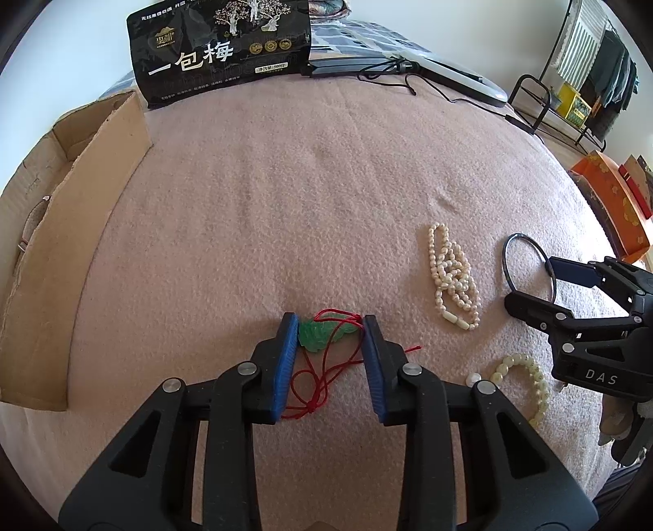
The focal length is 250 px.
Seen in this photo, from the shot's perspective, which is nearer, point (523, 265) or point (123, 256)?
point (123, 256)

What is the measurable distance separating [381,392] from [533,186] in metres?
0.296

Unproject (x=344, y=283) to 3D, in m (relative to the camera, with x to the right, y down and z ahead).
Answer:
(0.009, 0.014, 0.134)

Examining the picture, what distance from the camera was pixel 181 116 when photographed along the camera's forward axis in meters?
0.216

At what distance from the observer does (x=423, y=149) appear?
20.8 centimetres

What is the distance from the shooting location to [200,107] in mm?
226

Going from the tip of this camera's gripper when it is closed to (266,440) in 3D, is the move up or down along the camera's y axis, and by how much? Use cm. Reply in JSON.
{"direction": "down", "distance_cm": 4.9}

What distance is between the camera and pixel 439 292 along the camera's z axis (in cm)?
13.4

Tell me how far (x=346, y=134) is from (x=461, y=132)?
6.12 inches

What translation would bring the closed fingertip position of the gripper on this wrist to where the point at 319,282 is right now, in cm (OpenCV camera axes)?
(-0.4, -2.2, 0.3)

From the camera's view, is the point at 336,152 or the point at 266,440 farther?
the point at 336,152

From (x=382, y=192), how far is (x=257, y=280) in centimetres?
10.5

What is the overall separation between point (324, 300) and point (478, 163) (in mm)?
213

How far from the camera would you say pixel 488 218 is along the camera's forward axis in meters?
0.172

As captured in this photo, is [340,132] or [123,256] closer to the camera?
[123,256]

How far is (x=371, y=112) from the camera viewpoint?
0.236 metres

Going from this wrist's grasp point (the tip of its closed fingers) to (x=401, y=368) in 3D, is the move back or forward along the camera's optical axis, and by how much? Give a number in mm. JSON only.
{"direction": "back", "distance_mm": 55}

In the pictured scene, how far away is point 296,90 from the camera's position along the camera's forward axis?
0.827 ft

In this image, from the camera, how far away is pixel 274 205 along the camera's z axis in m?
0.157

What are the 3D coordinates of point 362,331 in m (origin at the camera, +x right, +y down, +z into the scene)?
(0.017, 0.035, 0.114)

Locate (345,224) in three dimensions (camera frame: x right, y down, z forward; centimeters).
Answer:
(1.1, -2.1, 15.4)

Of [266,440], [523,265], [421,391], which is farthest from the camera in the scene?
[523,265]

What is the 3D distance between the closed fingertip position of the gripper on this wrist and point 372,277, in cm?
3.5

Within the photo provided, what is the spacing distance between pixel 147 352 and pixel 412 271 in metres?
0.158

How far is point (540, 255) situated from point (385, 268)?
155 mm

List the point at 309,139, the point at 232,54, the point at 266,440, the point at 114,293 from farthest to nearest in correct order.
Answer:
the point at 232,54 > the point at 309,139 > the point at 114,293 > the point at 266,440

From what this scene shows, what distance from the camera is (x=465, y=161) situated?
209 millimetres
